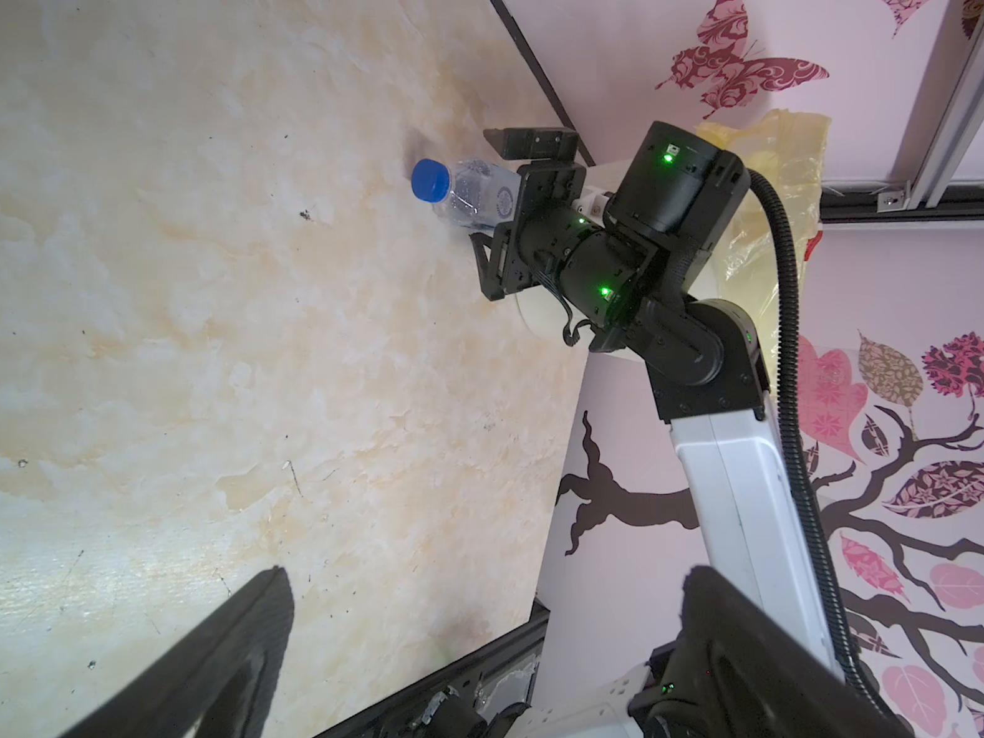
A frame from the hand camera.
Compute the displacement from the fingertips to the blue-capped bottle in the end-effector frame. Give it in m.
Left 0.007 m, up 0.043 m, forward 0.342 m
How far vertically does the blue cap sit from the gripper's forward line, in the gripper's own frame (m)?
Up 0.053 m
Robot self-check: advance 0.58 m in gripper direction; still short of the blue cap?
No
how much left or right till im lined up with the blue cap
Give it in m.
Left 0.042 m
